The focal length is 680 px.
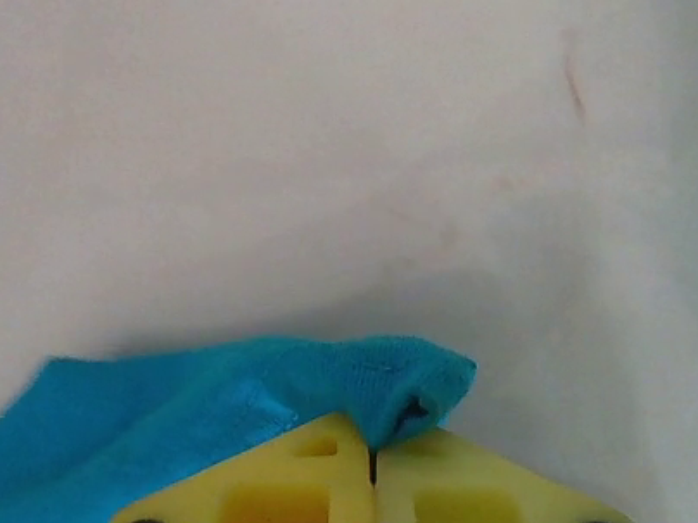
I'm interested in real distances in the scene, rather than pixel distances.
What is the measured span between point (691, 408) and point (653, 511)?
2.7 cm

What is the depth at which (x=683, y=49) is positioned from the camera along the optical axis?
16.3cm

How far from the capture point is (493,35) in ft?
0.576

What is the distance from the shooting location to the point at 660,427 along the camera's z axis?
0.169 metres

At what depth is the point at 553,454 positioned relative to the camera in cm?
17.5

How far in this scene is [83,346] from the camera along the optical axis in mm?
210

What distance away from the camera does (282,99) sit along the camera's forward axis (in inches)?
7.54

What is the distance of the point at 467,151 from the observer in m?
0.178

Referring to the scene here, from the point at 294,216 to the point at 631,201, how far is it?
89 mm

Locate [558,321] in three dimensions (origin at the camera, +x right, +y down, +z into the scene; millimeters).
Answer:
(54, 15, 174)

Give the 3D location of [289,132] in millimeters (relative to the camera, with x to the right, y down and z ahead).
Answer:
(-17, -37, 191)

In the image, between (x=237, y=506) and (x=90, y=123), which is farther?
(x=90, y=123)

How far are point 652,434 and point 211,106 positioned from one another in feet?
0.485

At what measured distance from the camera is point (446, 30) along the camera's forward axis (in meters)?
0.179

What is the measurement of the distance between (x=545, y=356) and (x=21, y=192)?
0.165 meters

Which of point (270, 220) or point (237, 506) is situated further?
point (270, 220)

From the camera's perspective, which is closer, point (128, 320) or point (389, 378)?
point (389, 378)

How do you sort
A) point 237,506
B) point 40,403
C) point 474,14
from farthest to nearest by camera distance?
point 40,403
point 474,14
point 237,506

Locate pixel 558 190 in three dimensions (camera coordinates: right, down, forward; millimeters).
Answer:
(54, -18, 173)

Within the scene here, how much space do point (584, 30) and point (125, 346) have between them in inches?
6.20

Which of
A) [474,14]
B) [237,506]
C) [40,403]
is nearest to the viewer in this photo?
[237,506]

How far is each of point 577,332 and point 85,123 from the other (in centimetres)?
15.6

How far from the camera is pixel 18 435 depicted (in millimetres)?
209
